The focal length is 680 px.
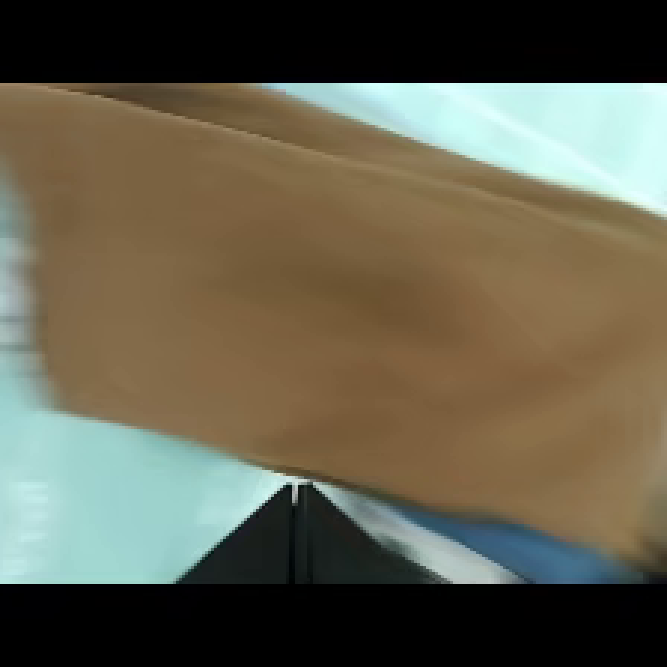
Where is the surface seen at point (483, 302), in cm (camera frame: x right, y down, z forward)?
(10.1, -3.6, 35.6)

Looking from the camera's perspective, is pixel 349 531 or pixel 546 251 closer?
pixel 349 531

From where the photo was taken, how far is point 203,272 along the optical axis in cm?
34.2

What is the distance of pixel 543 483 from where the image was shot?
383mm

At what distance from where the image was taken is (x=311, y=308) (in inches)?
13.97

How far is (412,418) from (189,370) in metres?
0.124

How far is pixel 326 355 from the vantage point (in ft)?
1.188

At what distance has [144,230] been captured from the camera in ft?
1.087

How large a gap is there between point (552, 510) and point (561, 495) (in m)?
0.010

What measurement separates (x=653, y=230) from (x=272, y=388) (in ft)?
0.730

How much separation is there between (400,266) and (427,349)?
0.049 m

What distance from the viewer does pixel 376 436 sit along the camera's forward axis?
37.5cm

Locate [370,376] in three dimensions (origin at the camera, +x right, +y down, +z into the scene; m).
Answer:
(0.044, 0.003, 0.367)

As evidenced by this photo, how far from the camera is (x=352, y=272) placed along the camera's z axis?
0.346 m

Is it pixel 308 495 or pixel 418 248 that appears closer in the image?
pixel 308 495

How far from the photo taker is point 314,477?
1.251ft

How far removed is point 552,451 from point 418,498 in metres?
0.079

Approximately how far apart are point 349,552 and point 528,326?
0.833 ft

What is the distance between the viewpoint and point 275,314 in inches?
13.92

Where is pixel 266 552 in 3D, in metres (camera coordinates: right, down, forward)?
(-0.005, 0.039, 0.145)

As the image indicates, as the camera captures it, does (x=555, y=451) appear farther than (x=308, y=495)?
Yes
